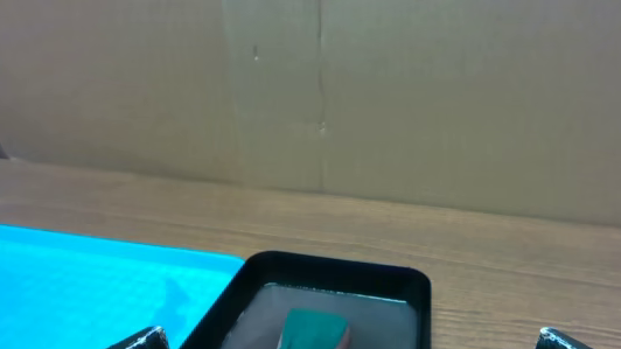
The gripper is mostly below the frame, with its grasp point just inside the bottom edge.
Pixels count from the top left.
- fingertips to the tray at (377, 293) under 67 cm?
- Yes
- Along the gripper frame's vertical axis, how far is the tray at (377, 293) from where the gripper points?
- Down by 17.3 cm
